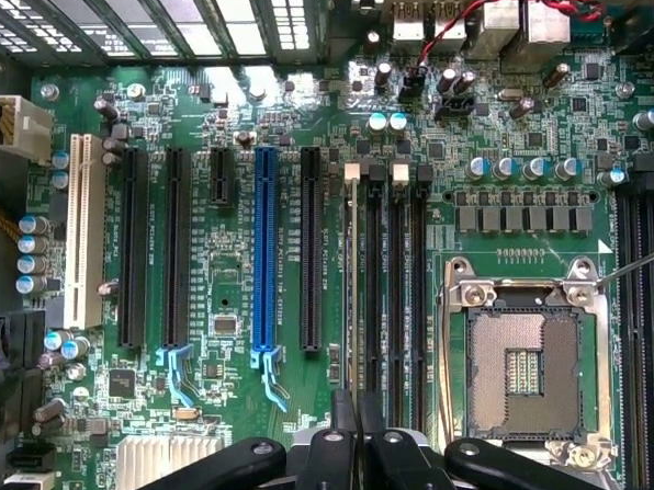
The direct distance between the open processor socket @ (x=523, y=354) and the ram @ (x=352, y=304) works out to 8 cm.
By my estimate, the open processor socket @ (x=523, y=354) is 19 cm from the camera.
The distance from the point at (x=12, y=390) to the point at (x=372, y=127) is 17 cm.
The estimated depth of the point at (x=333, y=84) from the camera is 20 cm.
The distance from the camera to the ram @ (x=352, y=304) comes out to 19 cm.
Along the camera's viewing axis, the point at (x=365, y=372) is 19 cm out.
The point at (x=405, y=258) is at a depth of 20 cm.
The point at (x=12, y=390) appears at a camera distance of 15 cm.
